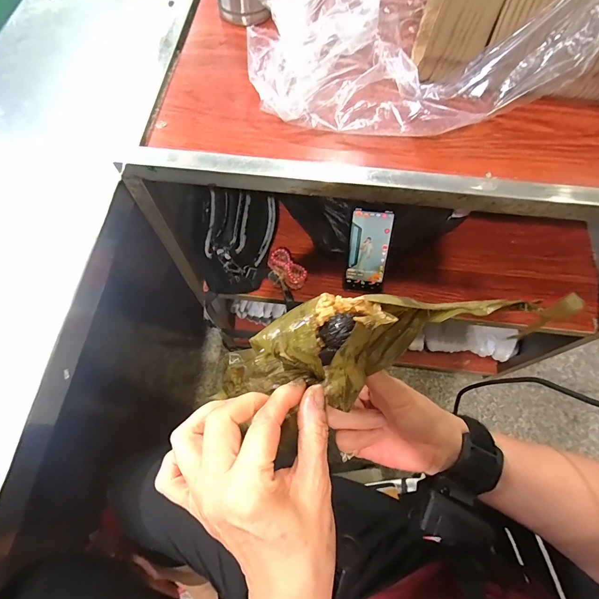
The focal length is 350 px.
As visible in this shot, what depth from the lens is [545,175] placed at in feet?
1.319

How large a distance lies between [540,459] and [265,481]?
0.244 meters

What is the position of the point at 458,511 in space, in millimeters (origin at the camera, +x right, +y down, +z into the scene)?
(123, 166, 265)

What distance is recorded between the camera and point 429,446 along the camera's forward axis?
0.876 ft

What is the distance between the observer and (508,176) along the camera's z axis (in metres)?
0.404

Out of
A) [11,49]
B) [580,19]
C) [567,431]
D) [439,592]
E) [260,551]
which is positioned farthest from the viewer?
[567,431]

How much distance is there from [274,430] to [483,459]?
185 mm

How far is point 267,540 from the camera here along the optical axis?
0.165 m

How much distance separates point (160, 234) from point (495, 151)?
0.452m

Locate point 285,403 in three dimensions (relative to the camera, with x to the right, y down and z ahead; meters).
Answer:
(-0.009, 0.062, 0.205)

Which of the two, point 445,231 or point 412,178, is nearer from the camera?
point 412,178

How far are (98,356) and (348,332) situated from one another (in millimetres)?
1026

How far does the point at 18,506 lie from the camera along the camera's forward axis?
30.2 cm

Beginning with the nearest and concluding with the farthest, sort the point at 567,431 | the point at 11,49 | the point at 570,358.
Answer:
1. the point at 11,49
2. the point at 567,431
3. the point at 570,358

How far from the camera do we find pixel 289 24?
468 millimetres

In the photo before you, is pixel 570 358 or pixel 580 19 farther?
pixel 570 358

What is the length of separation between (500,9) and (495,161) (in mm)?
142

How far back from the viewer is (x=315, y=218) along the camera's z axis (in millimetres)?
667

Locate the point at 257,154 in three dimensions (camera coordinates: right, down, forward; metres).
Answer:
(-0.050, -0.168, 0.416)

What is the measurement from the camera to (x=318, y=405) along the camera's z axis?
20.9 centimetres

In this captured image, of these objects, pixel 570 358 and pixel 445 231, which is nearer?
pixel 445 231

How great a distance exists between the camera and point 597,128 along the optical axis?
0.433 meters

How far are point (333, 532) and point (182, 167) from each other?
37.8 cm
